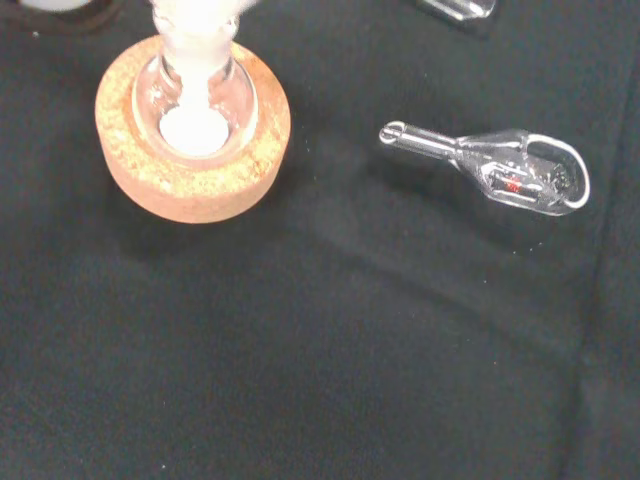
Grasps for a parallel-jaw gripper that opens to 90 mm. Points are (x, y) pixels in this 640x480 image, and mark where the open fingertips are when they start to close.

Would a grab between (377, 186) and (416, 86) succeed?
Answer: No

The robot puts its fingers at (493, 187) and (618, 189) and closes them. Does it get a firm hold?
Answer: No

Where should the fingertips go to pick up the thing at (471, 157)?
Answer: [[481, 124], [482, 212]]

